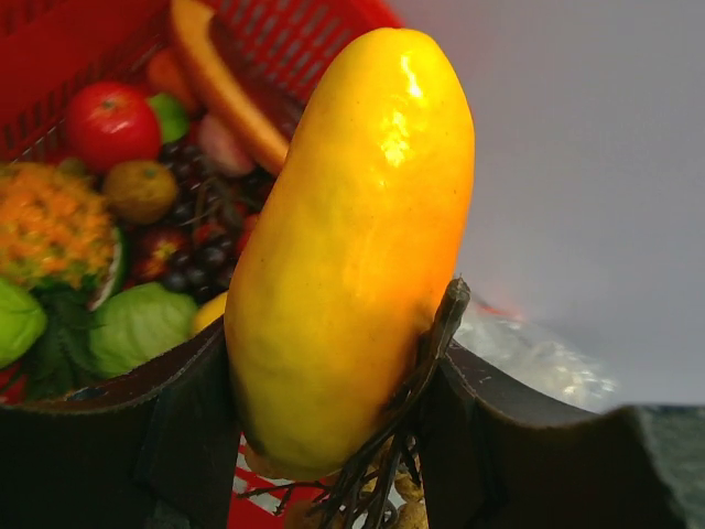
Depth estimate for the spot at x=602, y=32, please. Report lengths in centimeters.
37.7 centimeters

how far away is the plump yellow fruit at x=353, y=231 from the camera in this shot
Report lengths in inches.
3.5 inches

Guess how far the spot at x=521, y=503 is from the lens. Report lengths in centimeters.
5.6 centimeters

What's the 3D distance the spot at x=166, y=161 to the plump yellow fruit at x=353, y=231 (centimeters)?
39.2 centimeters

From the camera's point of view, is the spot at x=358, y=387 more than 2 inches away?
yes

